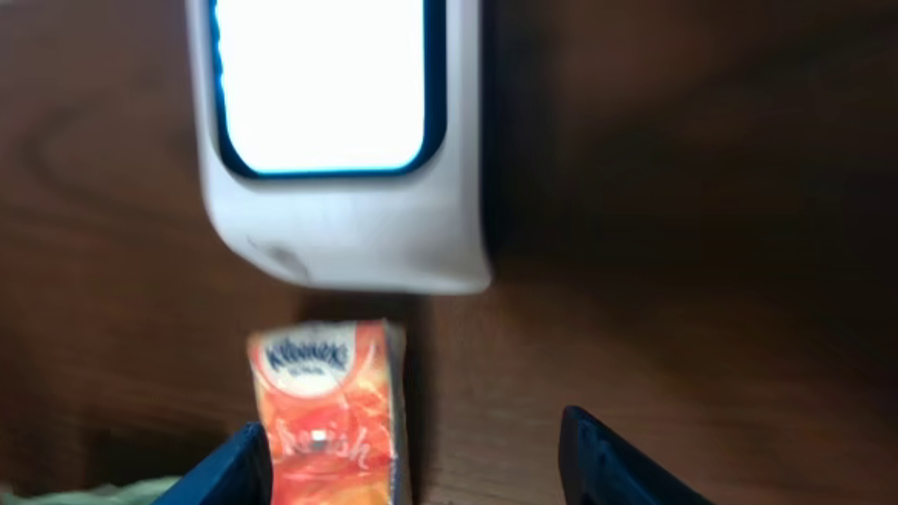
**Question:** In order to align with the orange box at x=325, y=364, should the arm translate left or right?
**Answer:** left

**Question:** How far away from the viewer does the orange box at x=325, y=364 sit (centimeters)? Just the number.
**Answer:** 15.6

